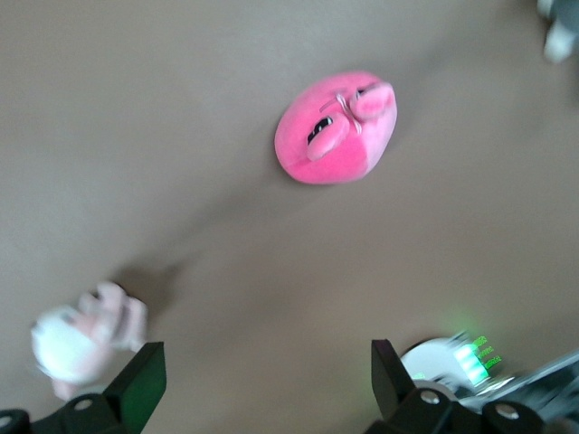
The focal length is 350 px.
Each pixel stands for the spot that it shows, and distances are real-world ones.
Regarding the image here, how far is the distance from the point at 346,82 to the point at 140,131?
34.2 centimetres

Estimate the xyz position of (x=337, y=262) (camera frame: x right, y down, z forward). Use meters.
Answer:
(0.089, 0.085, 0.675)

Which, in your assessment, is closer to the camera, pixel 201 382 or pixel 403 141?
pixel 403 141

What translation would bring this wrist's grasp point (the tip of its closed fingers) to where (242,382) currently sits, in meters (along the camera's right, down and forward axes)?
(-0.095, 0.295, 0.592)

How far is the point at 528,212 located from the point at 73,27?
83.9 cm

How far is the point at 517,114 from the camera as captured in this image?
600mm

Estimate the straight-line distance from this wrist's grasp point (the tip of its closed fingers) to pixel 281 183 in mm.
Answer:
470

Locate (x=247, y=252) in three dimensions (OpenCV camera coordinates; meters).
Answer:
(-0.083, 0.064, 0.657)

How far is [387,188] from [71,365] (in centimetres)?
58.5

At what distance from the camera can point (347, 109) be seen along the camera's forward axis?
0.438 meters

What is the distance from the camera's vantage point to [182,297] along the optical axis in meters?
0.679

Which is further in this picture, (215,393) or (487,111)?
(215,393)

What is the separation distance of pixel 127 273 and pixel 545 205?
0.804 metres

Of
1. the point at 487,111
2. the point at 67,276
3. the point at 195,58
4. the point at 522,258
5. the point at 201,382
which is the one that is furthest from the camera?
the point at 201,382

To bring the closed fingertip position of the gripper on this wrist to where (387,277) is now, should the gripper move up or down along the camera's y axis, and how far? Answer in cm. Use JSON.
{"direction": "down", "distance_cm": 5.6}

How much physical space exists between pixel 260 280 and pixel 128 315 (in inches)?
9.69

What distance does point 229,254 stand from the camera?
65.6 centimetres

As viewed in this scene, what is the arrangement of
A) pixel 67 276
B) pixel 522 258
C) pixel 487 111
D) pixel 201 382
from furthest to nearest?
1. pixel 201 382
2. pixel 522 258
3. pixel 67 276
4. pixel 487 111

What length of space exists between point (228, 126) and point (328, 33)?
0.215 m

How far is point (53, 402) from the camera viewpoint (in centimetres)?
74.1

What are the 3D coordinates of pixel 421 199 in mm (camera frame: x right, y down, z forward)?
(238, -35, 642)

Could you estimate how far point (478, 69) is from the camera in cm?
57.2

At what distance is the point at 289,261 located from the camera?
668mm

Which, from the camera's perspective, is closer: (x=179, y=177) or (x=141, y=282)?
(x=179, y=177)

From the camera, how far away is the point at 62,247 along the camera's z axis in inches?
24.90

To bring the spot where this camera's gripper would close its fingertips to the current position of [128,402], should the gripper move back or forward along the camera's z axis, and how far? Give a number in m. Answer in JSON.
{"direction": "back", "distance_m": 0.048}

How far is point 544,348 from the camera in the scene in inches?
30.45
